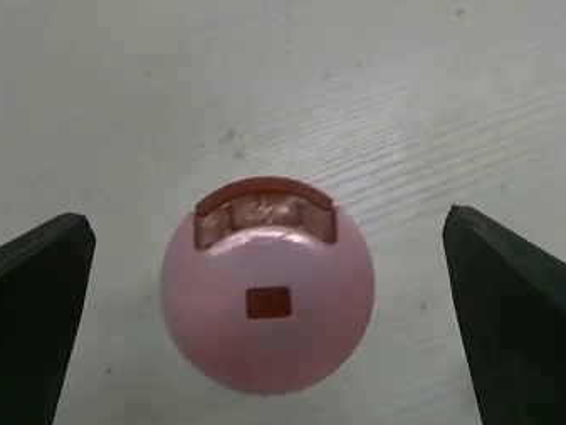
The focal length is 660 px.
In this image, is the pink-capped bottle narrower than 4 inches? Yep.
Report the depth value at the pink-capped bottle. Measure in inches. It's roughly 5.5 inches from the lens.
